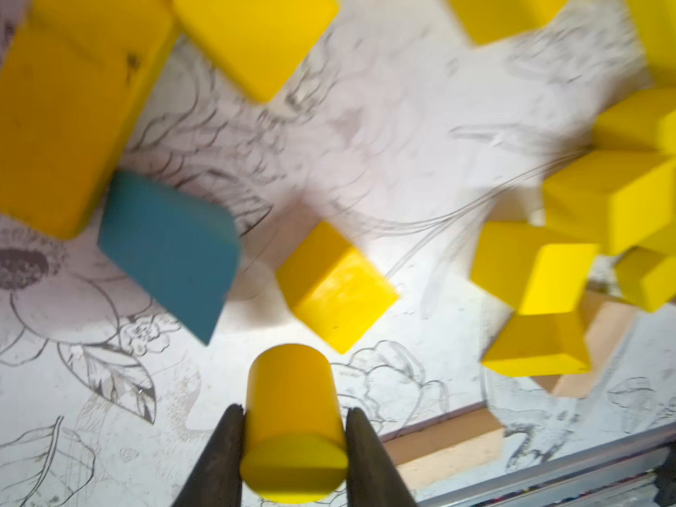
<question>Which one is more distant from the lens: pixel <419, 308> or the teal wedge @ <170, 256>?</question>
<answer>pixel <419, 308></answer>
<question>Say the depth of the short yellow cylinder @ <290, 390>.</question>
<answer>9 cm</answer>
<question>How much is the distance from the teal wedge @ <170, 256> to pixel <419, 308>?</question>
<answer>12 cm</answer>
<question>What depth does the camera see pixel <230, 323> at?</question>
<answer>13 cm</answer>
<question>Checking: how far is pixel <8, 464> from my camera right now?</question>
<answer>11 cm</answer>
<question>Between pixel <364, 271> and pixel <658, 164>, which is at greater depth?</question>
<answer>pixel <658, 164></answer>
